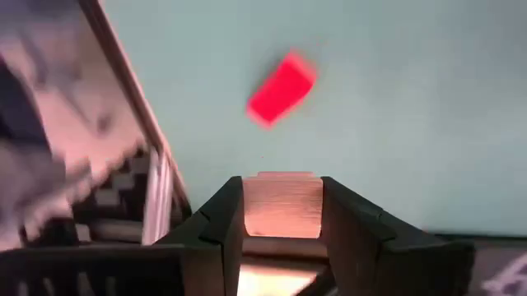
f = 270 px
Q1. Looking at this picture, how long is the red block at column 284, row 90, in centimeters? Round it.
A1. 7 cm

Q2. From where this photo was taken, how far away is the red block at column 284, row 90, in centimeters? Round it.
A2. 22 cm

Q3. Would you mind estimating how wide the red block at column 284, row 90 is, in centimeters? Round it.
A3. 3 cm

